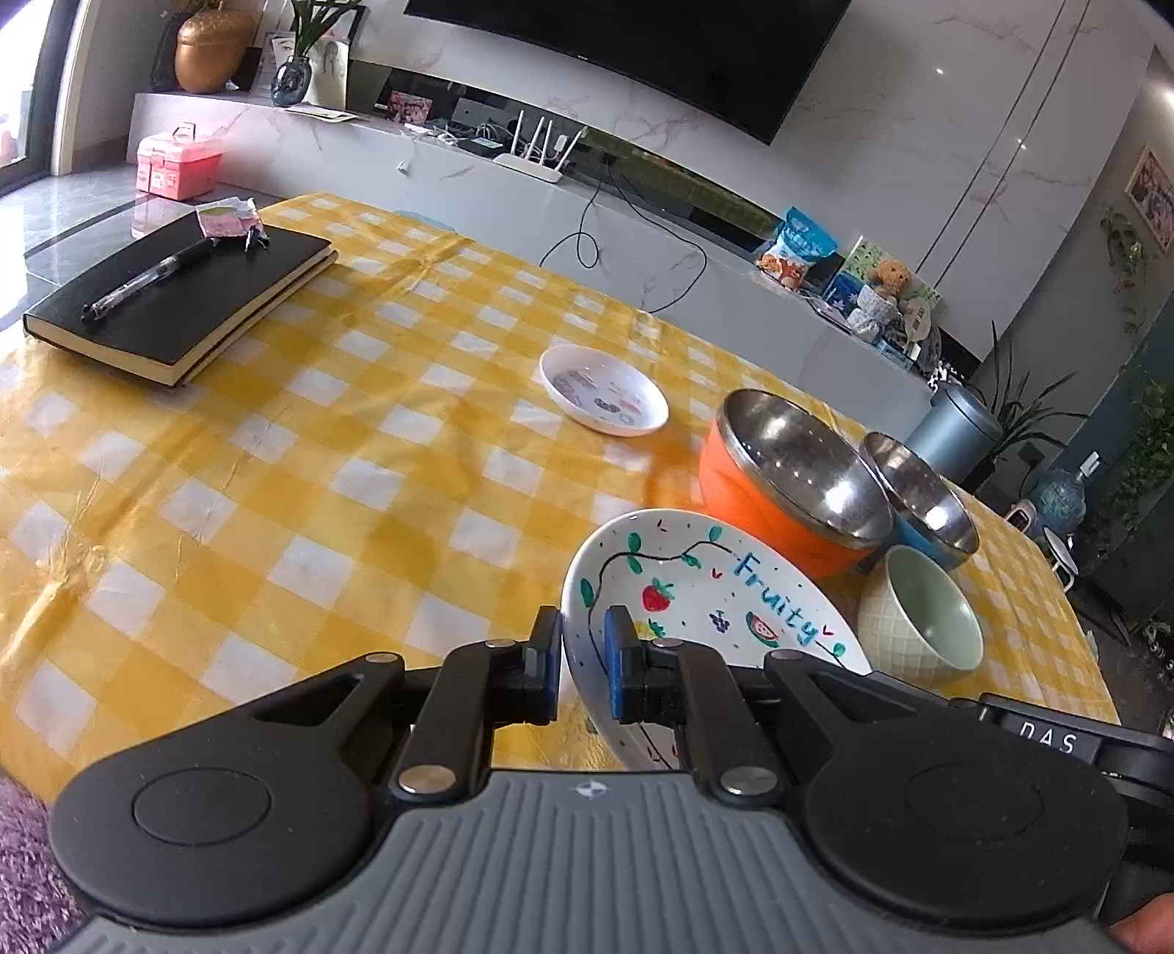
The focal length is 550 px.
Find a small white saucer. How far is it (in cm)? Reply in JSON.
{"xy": [604, 390], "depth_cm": 39.1}
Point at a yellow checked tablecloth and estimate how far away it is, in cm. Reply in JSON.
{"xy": [294, 514], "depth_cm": 21.4}
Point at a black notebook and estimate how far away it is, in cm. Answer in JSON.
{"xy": [184, 294], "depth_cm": 24.8}
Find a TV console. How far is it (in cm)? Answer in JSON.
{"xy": [661, 243], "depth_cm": 140.1}
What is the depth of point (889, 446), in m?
0.389
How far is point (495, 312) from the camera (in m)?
0.423
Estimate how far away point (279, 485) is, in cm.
22.1
